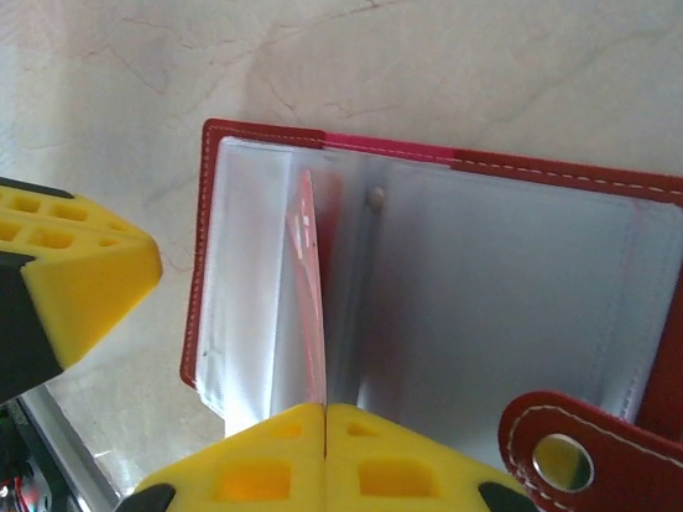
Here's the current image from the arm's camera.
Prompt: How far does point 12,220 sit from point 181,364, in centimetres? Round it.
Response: About 10 cm

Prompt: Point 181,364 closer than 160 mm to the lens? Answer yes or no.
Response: No

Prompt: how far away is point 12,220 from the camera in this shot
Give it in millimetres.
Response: About 131 mm

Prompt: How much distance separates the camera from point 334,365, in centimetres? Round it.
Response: About 14 cm

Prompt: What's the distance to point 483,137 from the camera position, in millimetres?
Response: About 114 mm

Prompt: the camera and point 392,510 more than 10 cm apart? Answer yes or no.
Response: No

